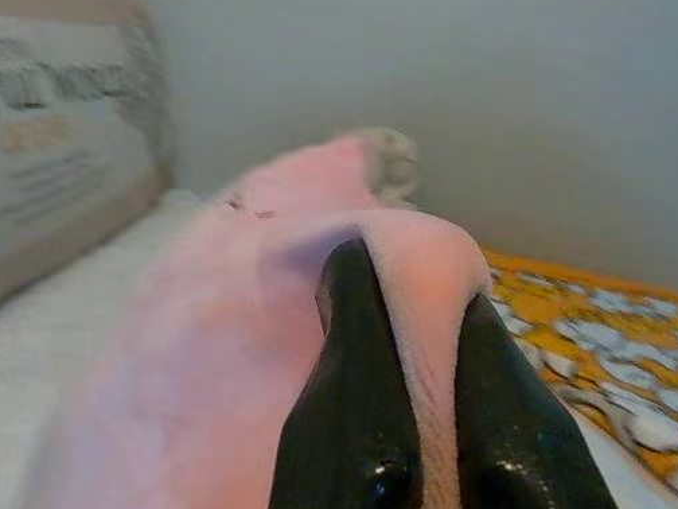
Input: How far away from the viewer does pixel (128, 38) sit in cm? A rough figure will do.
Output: 117 cm
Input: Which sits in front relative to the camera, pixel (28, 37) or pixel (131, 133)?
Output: Pixel (28, 37)
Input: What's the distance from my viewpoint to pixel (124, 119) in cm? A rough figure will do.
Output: 111 cm
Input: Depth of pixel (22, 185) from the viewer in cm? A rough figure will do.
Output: 78 cm
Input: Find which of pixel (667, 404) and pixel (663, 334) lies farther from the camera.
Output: Pixel (663, 334)
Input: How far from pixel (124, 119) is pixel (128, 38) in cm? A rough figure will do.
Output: 19 cm
